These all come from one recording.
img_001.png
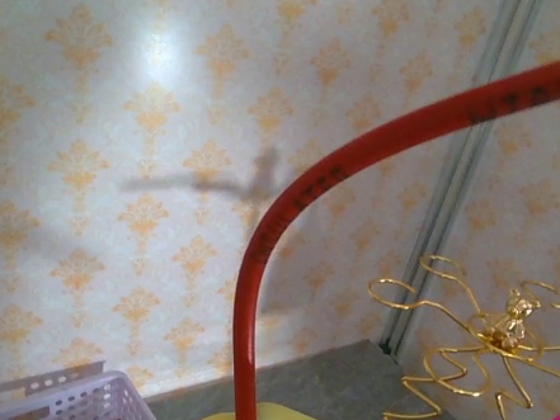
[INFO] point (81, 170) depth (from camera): 19.6 inches
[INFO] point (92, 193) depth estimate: 20.2 inches
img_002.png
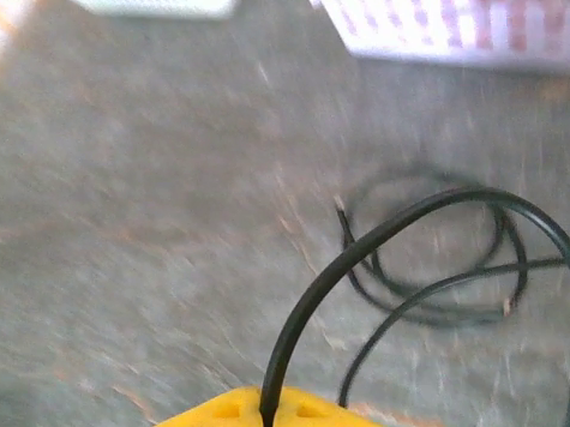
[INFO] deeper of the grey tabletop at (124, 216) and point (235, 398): the grey tabletop at (124, 216)
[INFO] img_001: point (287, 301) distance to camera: 29.6 inches
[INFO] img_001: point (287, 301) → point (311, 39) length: 14.7 inches
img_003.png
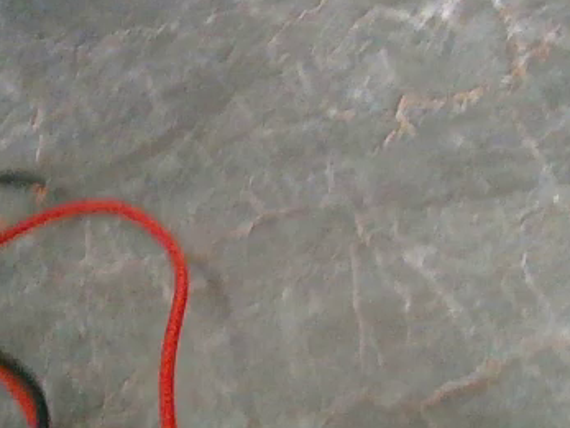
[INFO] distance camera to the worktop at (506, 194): 6.1 inches
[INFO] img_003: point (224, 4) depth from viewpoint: 7.4 inches
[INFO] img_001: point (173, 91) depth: 20.2 inches
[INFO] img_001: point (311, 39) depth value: 22.6 inches
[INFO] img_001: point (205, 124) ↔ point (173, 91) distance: 2.1 inches
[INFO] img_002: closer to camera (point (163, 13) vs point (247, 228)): point (247, 228)
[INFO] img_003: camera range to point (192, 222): 6.8 inches
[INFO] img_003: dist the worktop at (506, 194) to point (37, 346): 5.1 inches
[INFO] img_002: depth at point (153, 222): 12.4 inches
